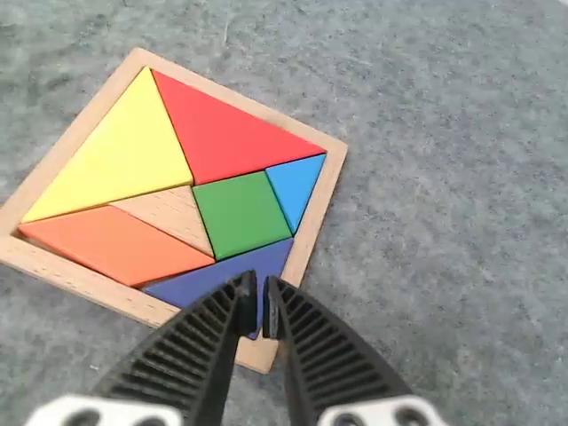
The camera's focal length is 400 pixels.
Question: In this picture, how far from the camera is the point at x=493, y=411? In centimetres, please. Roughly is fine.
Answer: Approximately 17 cm.

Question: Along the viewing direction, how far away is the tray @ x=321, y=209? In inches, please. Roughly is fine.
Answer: 8 in.

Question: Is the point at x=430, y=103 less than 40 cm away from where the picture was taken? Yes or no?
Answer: yes

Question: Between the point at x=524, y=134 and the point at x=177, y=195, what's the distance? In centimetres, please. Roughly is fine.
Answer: The distance is about 21 cm.

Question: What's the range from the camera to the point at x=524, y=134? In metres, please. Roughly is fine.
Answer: 0.25 m.

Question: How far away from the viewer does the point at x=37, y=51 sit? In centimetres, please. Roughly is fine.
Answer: Estimated at 20 cm.

